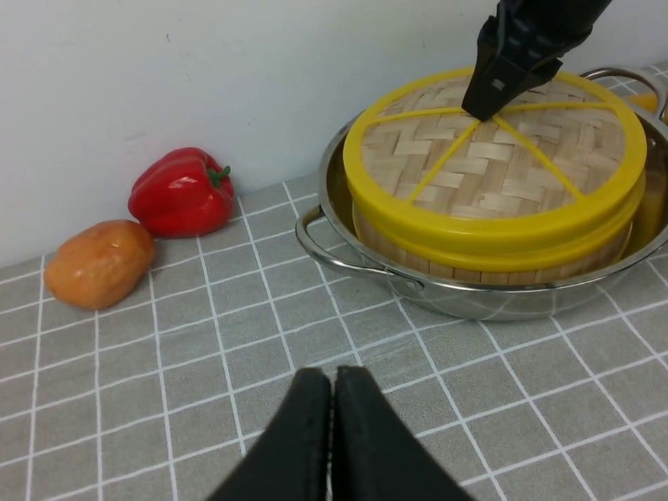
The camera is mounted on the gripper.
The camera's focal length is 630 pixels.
Query: Roughly how far is pixel column 131, row 69 from pixel column 467, row 92 in the actual scene, in inches? Round it.
Result: My estimate is 11 inches.
Query: Pixel column 71, row 398 or pixel column 274, row 129, farther from camera?
Result: Pixel column 274, row 129 is deeper.
Query: Estimate depth: pixel column 467, row 92. Measure in inches. Round it.
Result: The camera is 18 inches from pixel column 467, row 92.
Query: Depth estimate for pixel column 472, row 279, please. Measure in inches. Round it.
Result: Close to 17 inches.
